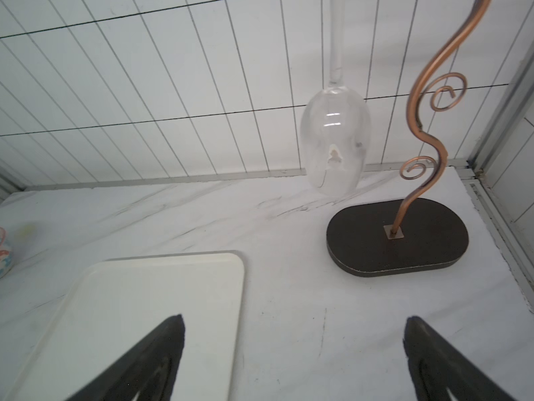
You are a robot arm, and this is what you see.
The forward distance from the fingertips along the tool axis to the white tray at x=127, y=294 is 0.201 metres.
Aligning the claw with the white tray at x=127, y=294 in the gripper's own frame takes 0.275 metres to the left and 0.206 metres down.
